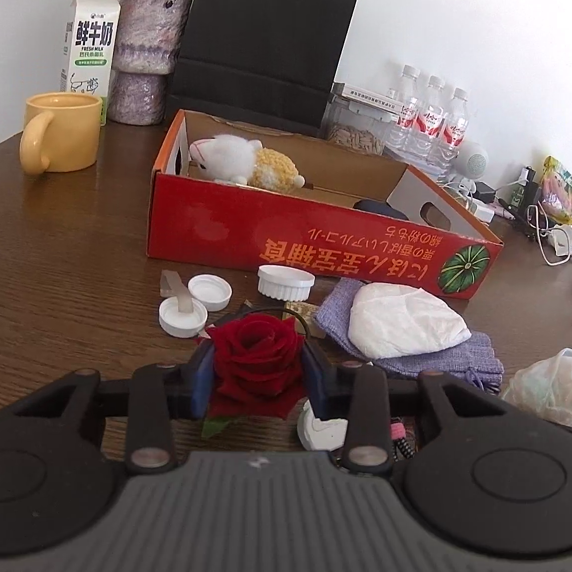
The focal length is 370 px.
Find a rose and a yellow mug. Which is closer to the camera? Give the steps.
Rose: pixel (258, 348), depth ≈ 13.5 cm
Yellow mug: pixel (61, 123), depth ≈ 33.6 cm
Depths: 13.5 < 33.6
Answer: rose
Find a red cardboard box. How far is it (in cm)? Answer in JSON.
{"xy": [443, 251], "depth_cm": 30.4}
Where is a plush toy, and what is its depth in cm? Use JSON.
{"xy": [227, 157], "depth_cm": 32.6}
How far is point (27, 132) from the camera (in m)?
0.297
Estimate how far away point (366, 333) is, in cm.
23.1
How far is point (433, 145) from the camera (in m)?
0.672
